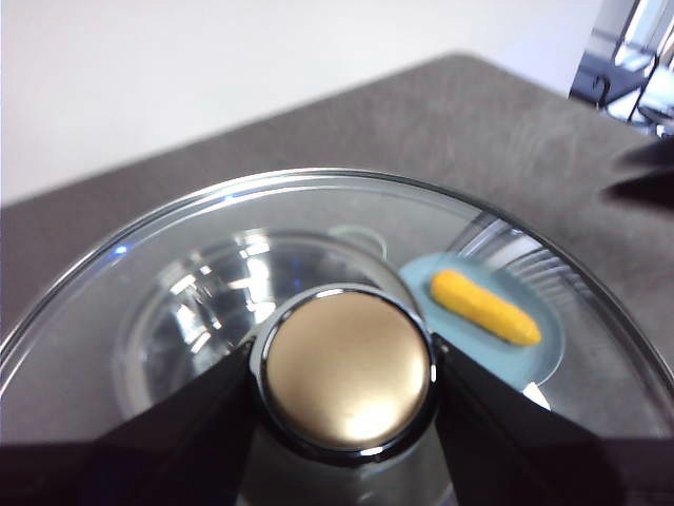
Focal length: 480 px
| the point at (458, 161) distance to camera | 0.782 m. |
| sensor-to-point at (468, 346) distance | 0.541 m. |
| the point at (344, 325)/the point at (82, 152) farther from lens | The point at (82, 152). |
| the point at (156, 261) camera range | 0.174 m. |
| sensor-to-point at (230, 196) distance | 0.186 m. |
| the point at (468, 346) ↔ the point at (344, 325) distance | 0.468 m. |
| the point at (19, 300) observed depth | 0.560 m. |
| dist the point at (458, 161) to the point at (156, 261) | 0.676 m. |
